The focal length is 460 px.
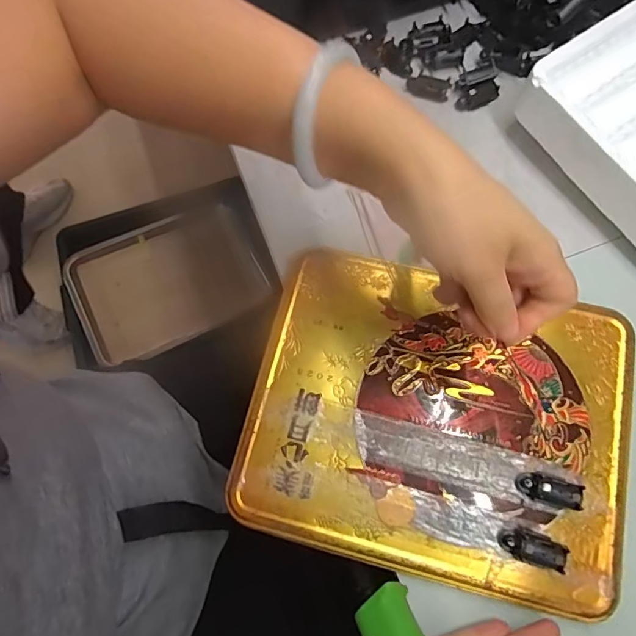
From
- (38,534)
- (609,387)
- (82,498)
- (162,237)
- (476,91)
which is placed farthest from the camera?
(162,237)

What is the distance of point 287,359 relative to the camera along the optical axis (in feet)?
1.038

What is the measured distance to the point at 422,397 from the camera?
0.995 feet

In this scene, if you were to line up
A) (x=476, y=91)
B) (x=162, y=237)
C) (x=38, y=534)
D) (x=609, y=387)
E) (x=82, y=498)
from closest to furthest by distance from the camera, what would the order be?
(x=38, y=534), (x=82, y=498), (x=609, y=387), (x=476, y=91), (x=162, y=237)

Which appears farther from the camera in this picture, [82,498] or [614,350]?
[614,350]

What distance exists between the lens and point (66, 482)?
25.9cm

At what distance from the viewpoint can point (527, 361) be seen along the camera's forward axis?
30.9 cm

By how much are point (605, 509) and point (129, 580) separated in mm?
334

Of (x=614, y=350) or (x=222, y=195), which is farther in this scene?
(x=222, y=195)

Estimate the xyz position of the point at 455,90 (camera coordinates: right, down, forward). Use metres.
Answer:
(0.114, -0.188, 0.385)

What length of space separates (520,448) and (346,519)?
11.8cm

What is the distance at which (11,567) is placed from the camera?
0.743 feet

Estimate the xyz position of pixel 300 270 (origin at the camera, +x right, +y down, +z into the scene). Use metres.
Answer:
(-0.013, -0.034, 0.335)

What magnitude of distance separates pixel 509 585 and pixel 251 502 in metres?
0.160

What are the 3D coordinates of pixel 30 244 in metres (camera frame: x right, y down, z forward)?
(-0.780, -0.200, 1.261)

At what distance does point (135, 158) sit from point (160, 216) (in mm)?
487

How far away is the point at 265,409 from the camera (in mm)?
306

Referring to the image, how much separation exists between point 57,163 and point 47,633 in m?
1.301

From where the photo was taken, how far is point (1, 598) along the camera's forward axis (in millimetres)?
220

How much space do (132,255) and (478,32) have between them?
0.757 meters

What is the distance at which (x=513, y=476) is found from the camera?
288 mm

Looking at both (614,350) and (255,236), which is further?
(255,236)

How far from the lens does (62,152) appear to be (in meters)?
1.248
